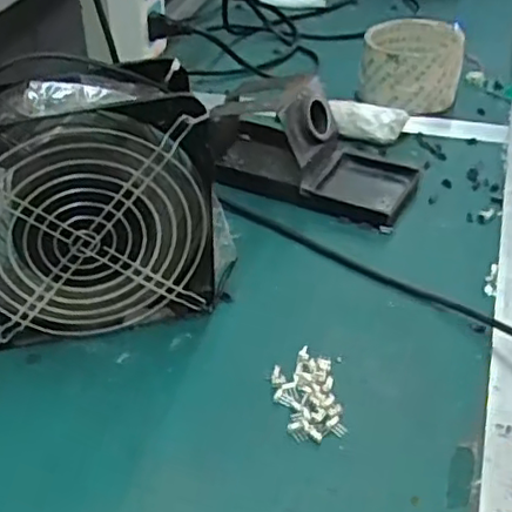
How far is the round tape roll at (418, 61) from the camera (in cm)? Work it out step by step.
Endpoints: (359, 67), (463, 67)
Physical size ≈ 9.3 cm
Size in pixels = 463 − 359 = 104 px
Focal length ≈ 680 px
Depth = focal length × physical size ÷ size in pixels = 680 × 9.3 ÷ 104 = 60.8 cm
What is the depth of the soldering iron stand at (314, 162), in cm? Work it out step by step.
Endpoints: (209, 113), (420, 176)
Physical size ≈ 16.7 cm
Size in pixels = √((420 − 209)² + (176 − 113)²) = 220 px
Depth = focal length × physical size ÷ size in pixels = 680 × 16.7 ÷ 220 = 51.6 cm
